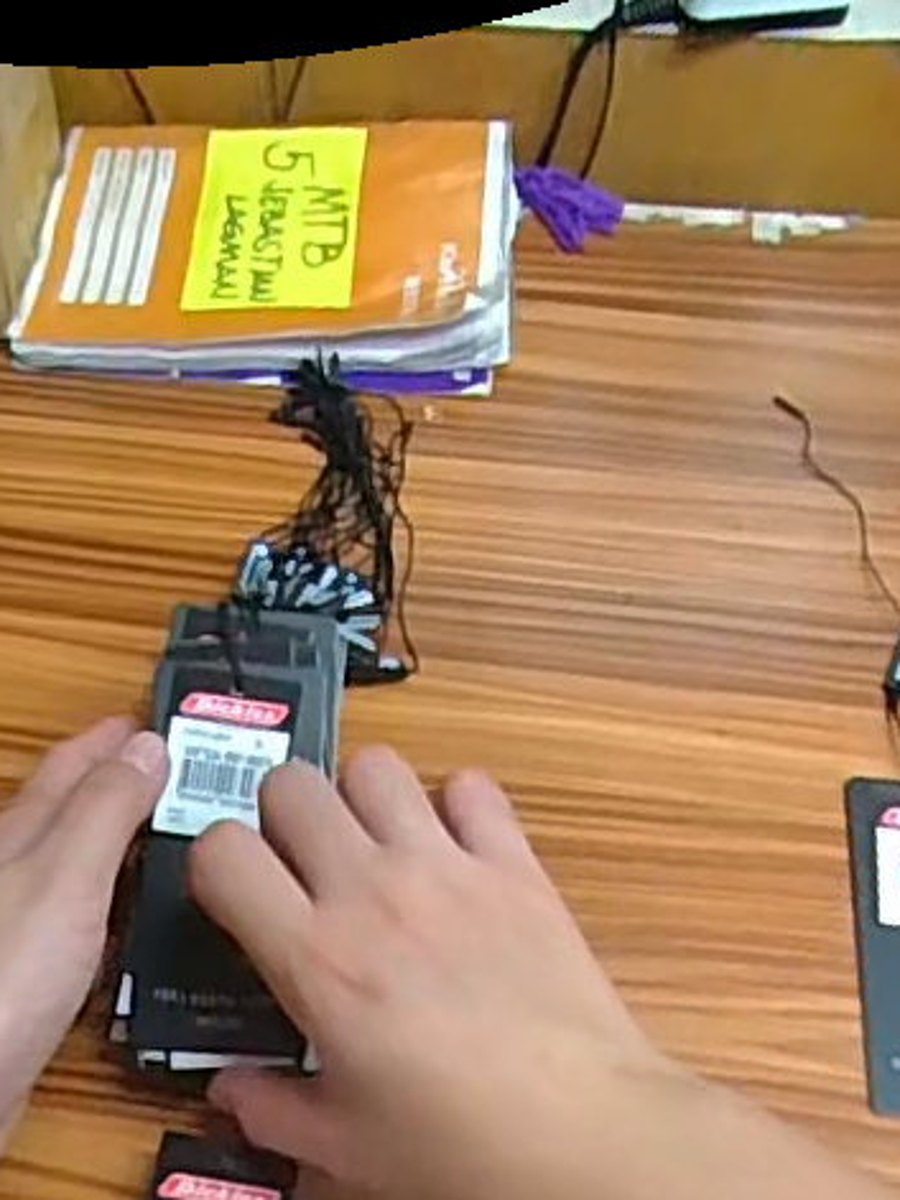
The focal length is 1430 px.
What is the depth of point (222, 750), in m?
0.398
